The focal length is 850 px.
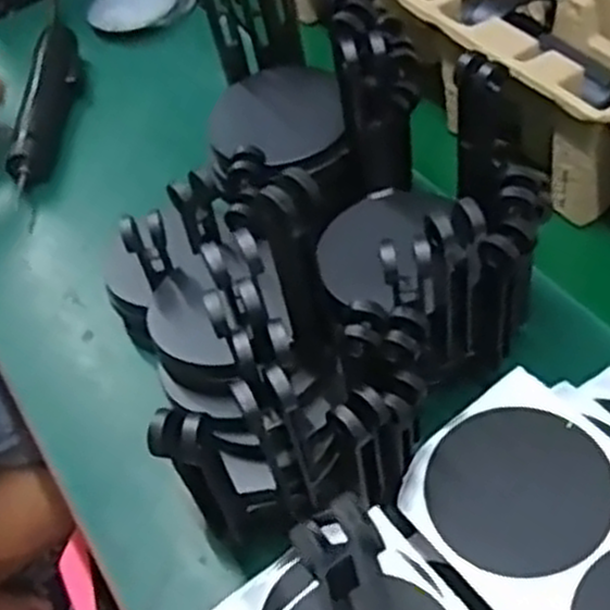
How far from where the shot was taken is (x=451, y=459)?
45.8cm

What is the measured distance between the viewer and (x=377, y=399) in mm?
402

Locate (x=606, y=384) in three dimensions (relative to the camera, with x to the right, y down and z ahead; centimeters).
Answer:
(18.5, 4.9, 52.2)

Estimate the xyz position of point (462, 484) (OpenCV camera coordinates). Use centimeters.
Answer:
(8.4, 9.6, 45.0)

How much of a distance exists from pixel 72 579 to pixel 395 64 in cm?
54.0

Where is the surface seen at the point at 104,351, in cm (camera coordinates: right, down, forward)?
(-14.1, 3.3, 60.2)

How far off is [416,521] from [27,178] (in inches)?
18.30

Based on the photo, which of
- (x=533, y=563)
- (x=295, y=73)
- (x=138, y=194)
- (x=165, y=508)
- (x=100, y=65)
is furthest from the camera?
(x=100, y=65)

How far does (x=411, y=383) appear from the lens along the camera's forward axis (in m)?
0.423

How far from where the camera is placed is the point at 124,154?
0.732m

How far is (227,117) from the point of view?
0.590 metres

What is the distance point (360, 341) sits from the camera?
0.406 metres

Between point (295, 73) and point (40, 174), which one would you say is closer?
point (295, 73)

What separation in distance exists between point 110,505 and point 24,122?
38.6cm

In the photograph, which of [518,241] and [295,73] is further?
[295,73]

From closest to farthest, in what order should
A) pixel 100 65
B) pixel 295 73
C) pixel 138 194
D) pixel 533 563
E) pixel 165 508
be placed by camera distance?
pixel 533 563
pixel 165 508
pixel 295 73
pixel 138 194
pixel 100 65

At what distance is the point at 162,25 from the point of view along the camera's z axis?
87.4 centimetres

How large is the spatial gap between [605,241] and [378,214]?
19.5cm

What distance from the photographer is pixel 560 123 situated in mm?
589

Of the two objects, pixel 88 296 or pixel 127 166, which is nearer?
pixel 88 296

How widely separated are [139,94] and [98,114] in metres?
0.044

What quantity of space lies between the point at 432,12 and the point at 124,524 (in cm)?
43.1

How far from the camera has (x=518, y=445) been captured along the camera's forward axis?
456mm
